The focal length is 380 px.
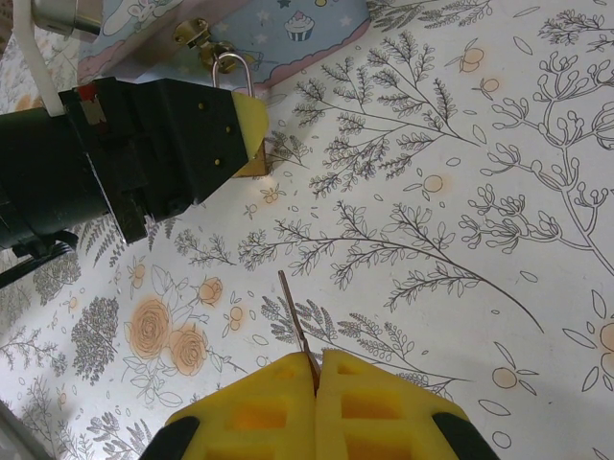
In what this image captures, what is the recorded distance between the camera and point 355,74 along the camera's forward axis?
221 mm

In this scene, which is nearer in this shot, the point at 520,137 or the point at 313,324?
the point at 520,137

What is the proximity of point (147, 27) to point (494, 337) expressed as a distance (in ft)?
0.751

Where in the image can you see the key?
(293, 311)

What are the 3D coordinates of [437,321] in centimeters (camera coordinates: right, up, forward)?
(5.6, -4.0, 16.4)

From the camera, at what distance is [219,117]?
0.599ft

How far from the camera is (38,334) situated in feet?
1.036

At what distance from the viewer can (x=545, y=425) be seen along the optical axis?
0.137 m

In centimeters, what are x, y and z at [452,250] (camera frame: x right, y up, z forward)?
(6.4, -0.9, 16.9)

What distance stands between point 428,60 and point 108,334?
278mm

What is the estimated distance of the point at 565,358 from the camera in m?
0.139

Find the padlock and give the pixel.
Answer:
(254, 165)

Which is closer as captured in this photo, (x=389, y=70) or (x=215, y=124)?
(x=215, y=124)

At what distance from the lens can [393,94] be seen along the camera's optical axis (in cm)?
20.5

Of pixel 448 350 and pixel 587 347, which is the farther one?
pixel 448 350

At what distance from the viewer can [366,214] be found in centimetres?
19.5

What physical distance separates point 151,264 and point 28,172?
12.7 cm

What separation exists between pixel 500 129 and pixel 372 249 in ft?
0.267

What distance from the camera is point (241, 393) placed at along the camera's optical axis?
71mm
